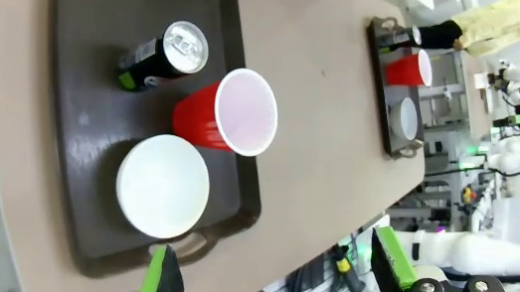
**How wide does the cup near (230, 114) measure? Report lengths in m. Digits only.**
0.111

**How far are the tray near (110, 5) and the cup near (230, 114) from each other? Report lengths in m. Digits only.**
0.202

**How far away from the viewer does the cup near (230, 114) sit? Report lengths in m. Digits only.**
0.448

